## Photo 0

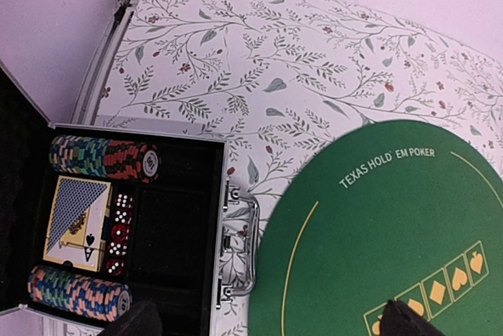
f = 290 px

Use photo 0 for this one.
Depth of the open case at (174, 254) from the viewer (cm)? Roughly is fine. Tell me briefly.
27 cm.
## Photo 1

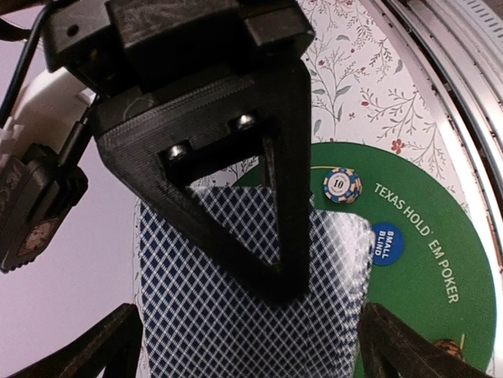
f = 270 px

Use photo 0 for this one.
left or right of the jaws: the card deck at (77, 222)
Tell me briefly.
Left, no doubt.
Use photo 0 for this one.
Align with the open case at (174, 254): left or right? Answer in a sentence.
That's left.
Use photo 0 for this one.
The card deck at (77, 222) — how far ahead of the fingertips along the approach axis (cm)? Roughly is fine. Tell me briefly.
Approx. 13 cm.
